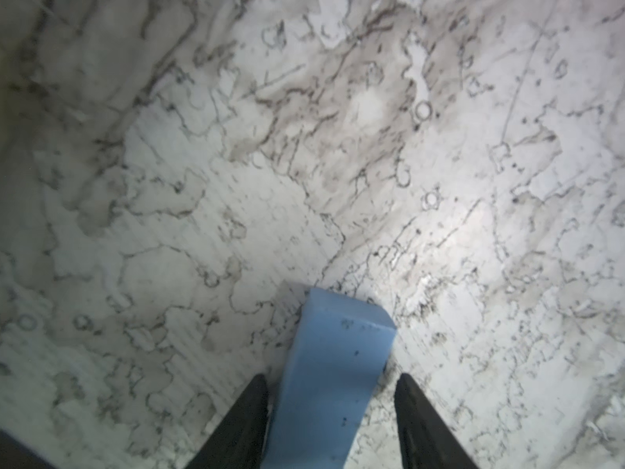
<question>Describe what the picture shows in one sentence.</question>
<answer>A light-blue rectangular block lies between the two dark fingers of a gripper on a pale, marble-patterned surface with grey-brown veins.</answer>
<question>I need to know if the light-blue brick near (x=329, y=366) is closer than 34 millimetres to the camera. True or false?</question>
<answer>False</answer>
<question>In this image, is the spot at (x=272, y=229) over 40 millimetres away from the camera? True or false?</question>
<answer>True</answer>
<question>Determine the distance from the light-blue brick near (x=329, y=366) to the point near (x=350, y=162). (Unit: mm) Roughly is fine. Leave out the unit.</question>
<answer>60</answer>
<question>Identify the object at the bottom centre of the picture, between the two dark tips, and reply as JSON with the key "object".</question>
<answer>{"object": "light-blue block"}</answer>
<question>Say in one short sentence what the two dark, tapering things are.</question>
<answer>They are the fingers of a gripper.</answer>
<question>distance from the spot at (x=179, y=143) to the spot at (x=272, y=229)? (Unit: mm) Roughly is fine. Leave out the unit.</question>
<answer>36</answer>
